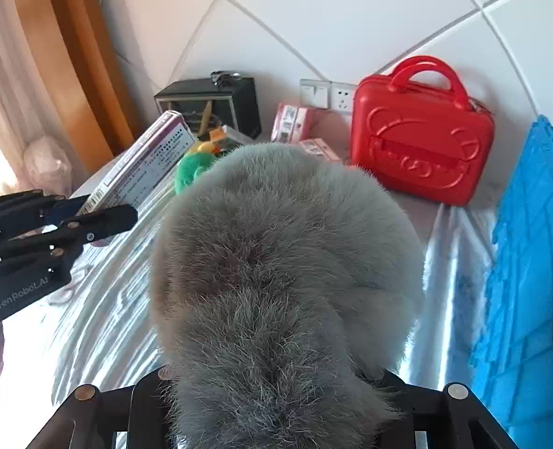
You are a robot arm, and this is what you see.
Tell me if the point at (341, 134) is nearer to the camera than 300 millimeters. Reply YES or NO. NO
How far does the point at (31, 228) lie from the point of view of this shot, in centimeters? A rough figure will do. 14 centimeters
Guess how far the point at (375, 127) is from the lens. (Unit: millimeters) 509 millimeters
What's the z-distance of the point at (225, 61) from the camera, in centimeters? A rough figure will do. 70 centimeters
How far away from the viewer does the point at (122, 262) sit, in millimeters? 552 millimeters
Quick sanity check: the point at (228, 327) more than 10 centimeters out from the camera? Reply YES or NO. NO
